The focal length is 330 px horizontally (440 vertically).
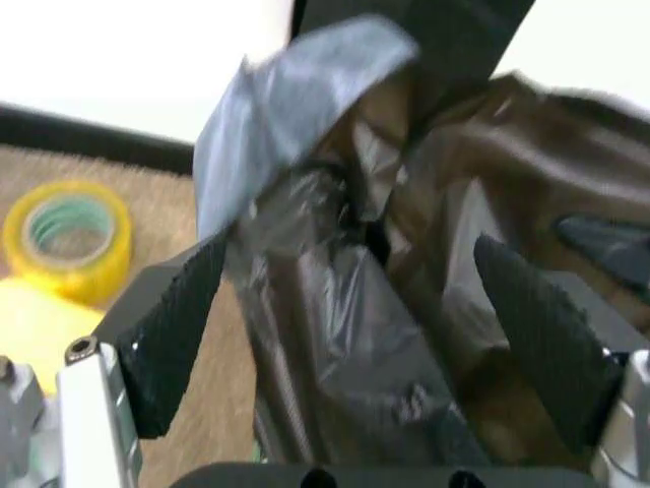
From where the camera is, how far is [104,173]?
1.554 feet

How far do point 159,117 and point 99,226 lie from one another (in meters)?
0.140

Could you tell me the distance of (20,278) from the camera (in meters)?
0.346

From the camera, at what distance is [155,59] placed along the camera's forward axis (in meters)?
0.422

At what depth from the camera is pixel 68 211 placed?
40.5 cm

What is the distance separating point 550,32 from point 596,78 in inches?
6.38

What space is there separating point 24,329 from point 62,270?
0.176 ft

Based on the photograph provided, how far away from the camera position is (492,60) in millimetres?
459

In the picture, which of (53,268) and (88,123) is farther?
(88,123)

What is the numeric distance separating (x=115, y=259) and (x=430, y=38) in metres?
0.450

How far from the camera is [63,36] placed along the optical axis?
383mm

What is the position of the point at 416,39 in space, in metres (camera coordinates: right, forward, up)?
(0.125, 0.431, 0.205)

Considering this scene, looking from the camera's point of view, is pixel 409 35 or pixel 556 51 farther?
pixel 556 51

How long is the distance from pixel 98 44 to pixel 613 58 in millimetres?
810

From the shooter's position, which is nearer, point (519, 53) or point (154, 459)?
point (154, 459)

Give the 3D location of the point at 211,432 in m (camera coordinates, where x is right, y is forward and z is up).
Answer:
(-0.125, 0.369, -0.157)

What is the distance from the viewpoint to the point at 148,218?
0.471m

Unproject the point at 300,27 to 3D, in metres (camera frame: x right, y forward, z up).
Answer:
(-0.028, 0.413, 0.207)

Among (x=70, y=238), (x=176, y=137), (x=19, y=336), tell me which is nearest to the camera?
(x=19, y=336)

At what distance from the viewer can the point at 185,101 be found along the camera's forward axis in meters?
0.463

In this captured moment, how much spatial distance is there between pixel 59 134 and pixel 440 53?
52.7cm

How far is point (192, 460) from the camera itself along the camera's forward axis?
0.349 metres

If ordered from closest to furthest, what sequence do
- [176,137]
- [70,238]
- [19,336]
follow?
1. [19,336]
2. [70,238]
3. [176,137]
